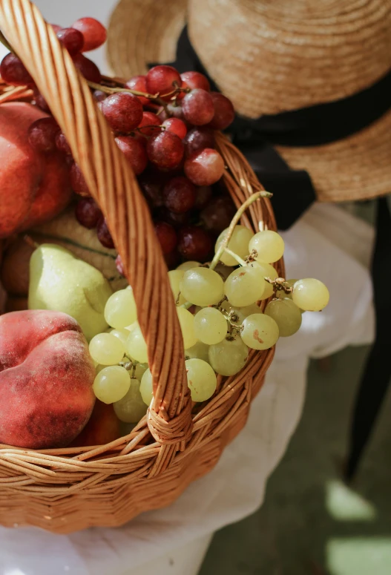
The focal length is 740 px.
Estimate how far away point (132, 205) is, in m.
0.340
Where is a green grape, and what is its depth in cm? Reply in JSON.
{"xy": [200, 379], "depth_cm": 38.8}
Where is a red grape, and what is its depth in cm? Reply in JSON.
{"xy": [122, 111], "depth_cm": 42.9}
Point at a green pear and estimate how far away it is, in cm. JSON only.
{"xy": [68, 287], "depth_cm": 45.2}
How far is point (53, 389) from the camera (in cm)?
39.6
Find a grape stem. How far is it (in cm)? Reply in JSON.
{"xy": [136, 92], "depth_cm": 45.0}
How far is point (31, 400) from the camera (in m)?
0.393
